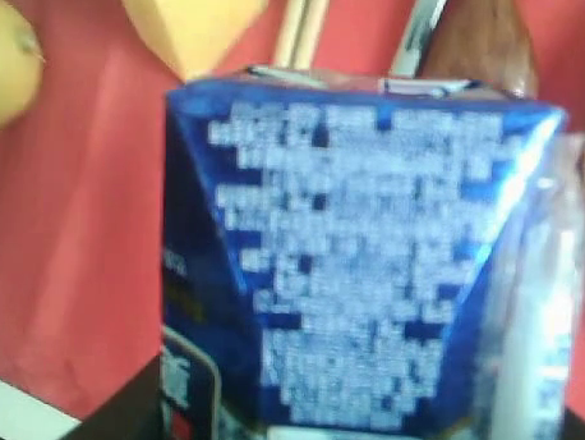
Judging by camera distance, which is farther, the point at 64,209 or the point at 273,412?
the point at 64,209

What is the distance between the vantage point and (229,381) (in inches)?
2.87

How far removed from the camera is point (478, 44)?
21.8 centimetres

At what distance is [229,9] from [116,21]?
0.06 meters

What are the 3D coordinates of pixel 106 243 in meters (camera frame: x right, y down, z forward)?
(-0.082, 0.010, 0.286)

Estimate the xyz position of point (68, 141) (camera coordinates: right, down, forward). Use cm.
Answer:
(-10.0, -3.5, 28.8)

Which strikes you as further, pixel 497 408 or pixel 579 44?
pixel 579 44

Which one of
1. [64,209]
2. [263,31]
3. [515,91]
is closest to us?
[515,91]

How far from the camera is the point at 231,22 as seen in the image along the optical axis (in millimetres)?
247

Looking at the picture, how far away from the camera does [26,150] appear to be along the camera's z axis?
0.967 feet

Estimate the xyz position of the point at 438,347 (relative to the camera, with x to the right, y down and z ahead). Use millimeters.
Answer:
(15, 13, 66)

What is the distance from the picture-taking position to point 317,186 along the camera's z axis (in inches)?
2.54

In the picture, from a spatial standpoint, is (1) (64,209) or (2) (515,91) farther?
(1) (64,209)

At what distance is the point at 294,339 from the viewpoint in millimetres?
68

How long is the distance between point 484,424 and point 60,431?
27.3 centimetres

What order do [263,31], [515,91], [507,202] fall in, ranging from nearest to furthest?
[507,202] → [515,91] → [263,31]

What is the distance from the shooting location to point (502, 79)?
0.22 m

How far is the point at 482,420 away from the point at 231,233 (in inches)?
1.33

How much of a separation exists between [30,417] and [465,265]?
29.0cm

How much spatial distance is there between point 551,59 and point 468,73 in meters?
0.03

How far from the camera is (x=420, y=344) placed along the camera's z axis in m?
0.07

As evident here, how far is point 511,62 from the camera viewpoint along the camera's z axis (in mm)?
216

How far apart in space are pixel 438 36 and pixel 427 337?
184mm
